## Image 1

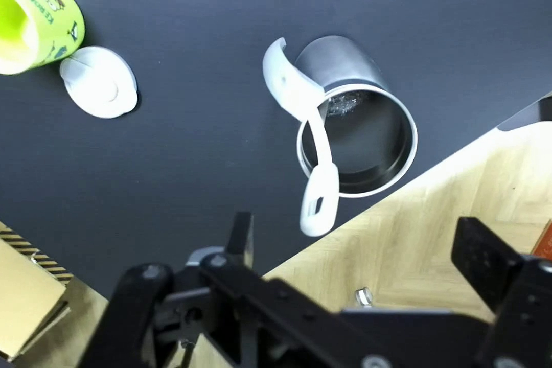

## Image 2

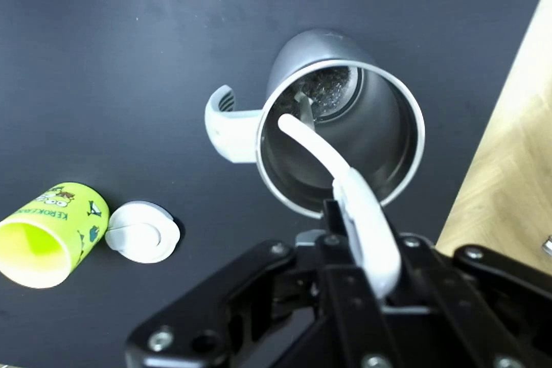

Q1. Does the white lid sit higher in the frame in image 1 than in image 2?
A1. yes

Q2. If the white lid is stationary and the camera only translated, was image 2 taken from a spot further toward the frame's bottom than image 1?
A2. no

